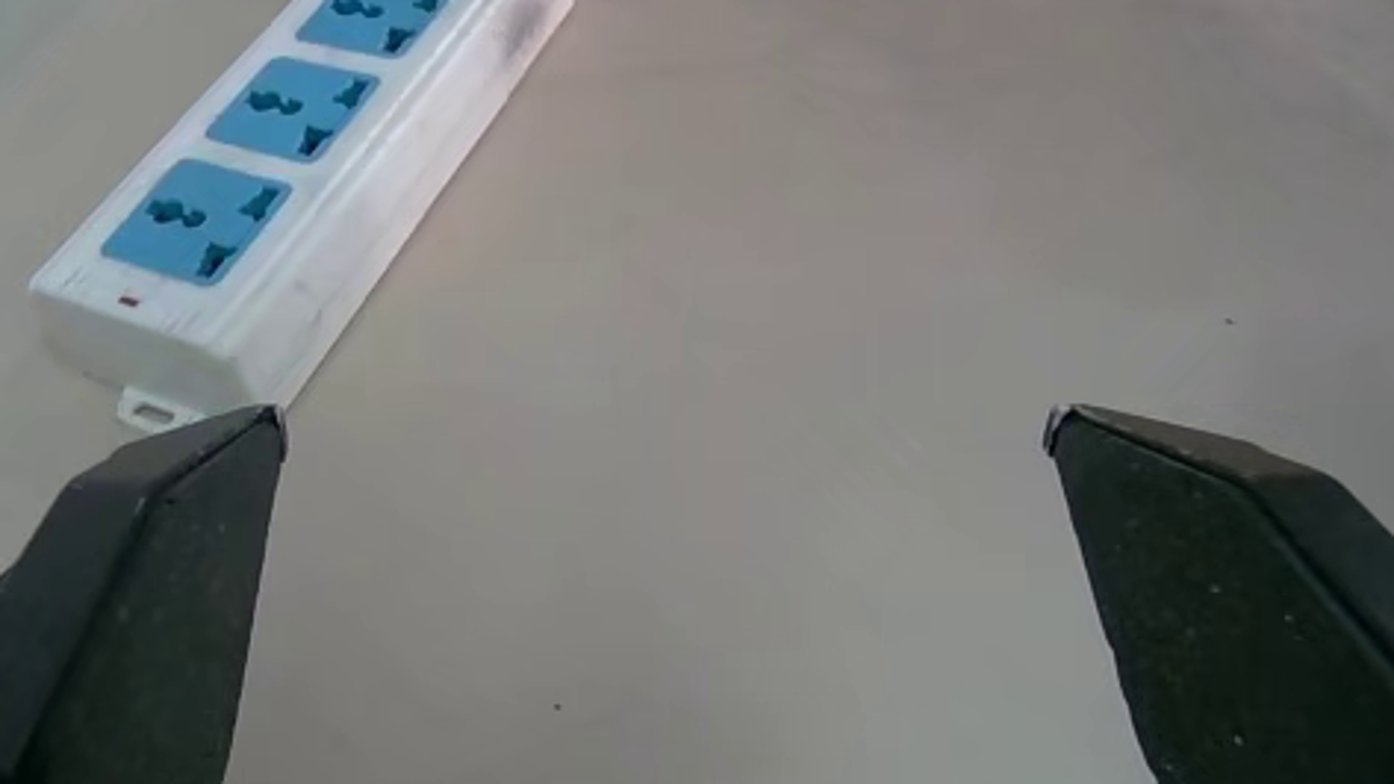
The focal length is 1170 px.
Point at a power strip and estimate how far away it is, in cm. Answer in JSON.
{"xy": [216, 275], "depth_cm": 25.2}
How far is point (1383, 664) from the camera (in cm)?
6.3
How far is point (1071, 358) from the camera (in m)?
0.252
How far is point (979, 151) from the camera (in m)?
0.295
